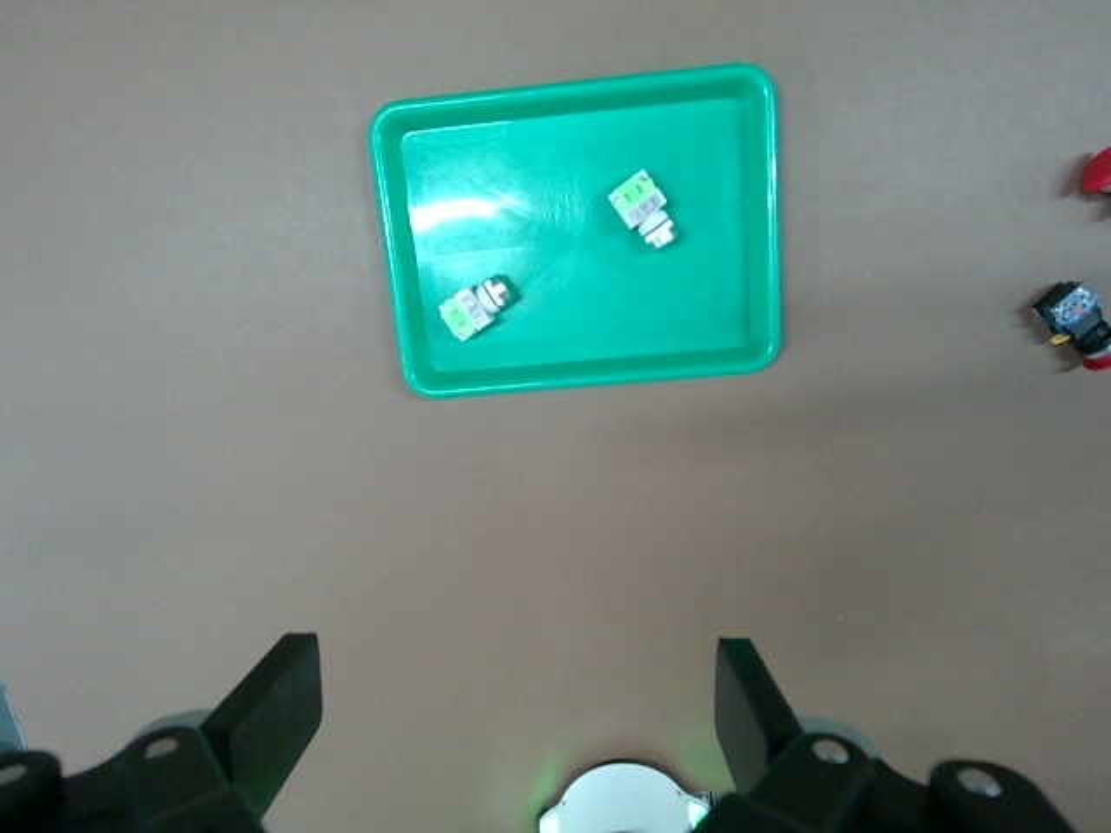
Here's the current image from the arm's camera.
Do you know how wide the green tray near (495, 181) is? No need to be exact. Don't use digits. thirty-three centimetres
